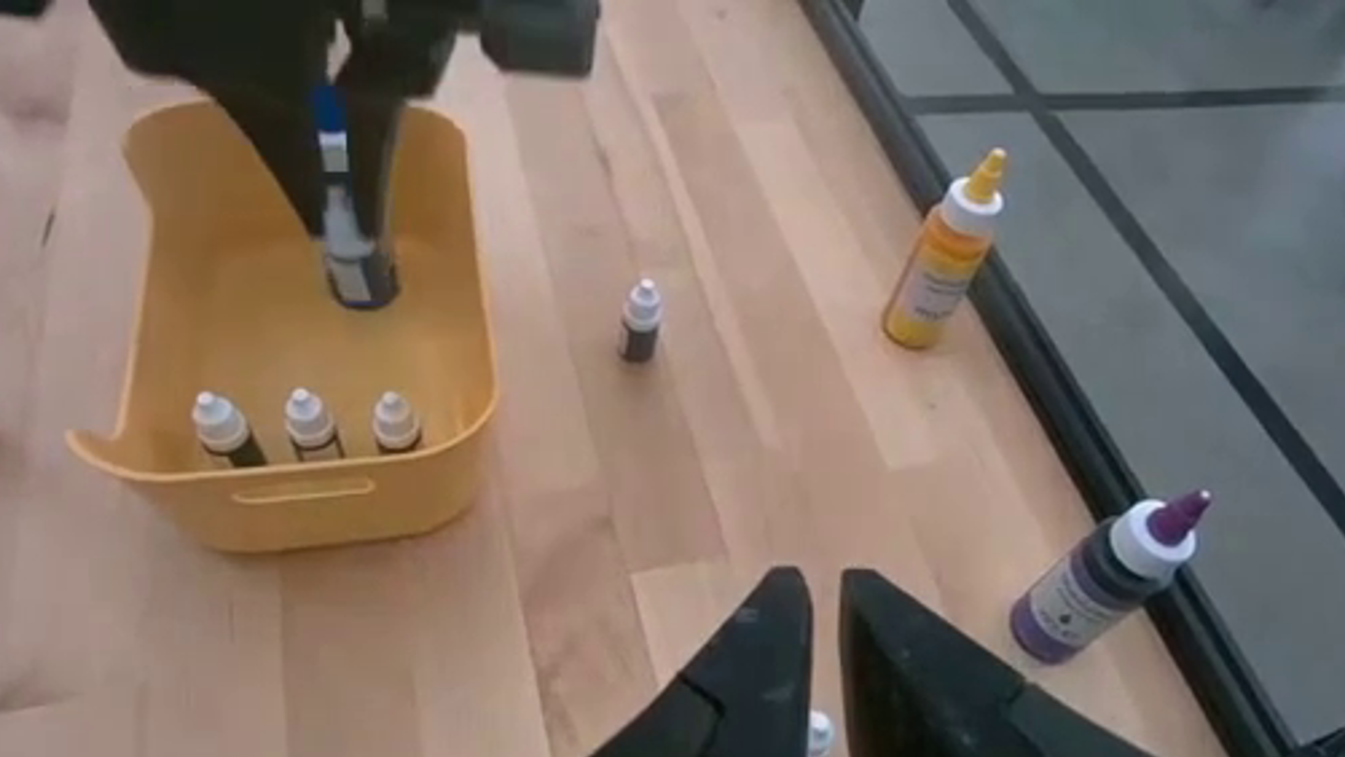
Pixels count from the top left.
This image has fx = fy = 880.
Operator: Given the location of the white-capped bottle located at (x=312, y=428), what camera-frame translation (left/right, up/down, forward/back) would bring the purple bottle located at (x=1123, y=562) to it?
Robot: Left 12.6 inches / up 2.1 inches / forward 0.8 inches
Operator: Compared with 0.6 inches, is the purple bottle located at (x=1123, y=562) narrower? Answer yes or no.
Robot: No
